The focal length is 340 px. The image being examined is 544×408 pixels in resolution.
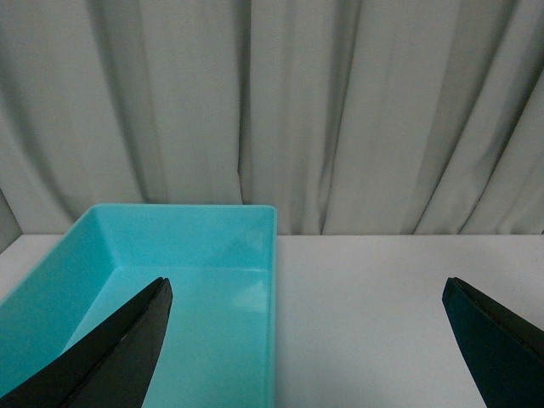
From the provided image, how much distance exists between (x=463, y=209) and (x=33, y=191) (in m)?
0.655

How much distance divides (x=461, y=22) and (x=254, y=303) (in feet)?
1.350

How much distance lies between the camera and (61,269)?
37.2 cm

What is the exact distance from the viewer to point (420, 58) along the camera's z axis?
38.8 centimetres

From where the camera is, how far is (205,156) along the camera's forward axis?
0.458 meters

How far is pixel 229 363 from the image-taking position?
0.354 m

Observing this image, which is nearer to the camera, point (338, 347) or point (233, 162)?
point (338, 347)

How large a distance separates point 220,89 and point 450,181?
1.142 feet

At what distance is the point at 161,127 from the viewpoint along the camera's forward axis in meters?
0.435

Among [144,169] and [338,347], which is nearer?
[338,347]

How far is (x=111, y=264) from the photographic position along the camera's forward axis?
472 mm

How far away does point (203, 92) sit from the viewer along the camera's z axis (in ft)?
1.330

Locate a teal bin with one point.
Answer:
(270, 290)

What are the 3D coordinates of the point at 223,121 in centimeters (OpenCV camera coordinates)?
(-6.0, -10.9, 42.7)

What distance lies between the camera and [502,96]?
420 millimetres

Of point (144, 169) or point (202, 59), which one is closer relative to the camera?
point (202, 59)

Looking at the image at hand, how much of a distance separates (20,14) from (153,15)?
152 mm

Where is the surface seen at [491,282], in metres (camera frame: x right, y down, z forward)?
(0.303, 0.102, 0.464)
